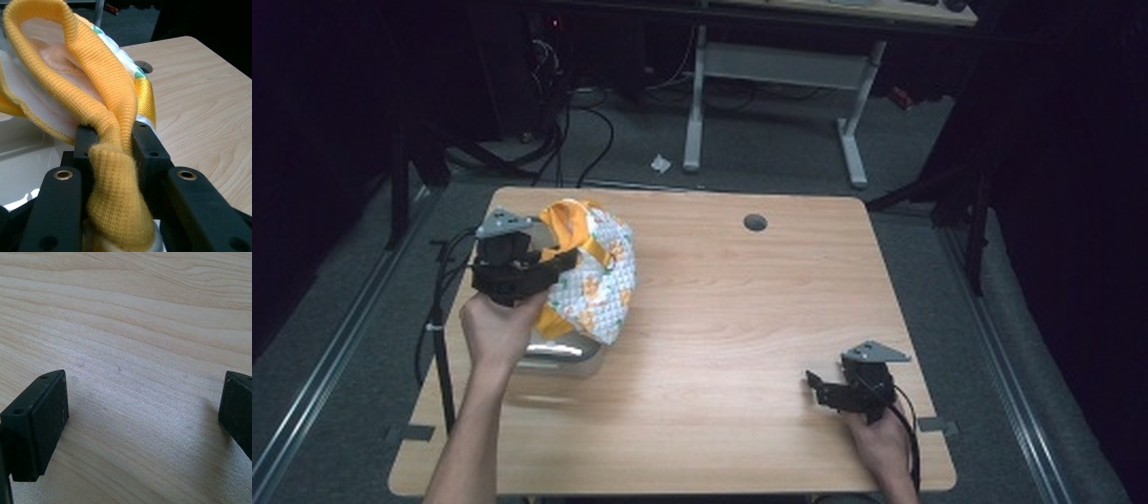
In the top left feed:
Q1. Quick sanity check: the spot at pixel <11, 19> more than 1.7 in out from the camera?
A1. yes

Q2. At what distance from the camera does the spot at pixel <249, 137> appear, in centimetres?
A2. Looks like 46.7 cm.

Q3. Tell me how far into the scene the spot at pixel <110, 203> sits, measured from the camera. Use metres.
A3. About 0.073 m from the camera.

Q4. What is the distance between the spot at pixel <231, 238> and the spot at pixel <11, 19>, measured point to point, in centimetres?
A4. Just about 11.6 cm.

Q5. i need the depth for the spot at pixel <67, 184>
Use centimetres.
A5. Estimated at 6.5 cm.

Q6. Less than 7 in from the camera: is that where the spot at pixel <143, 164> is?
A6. yes

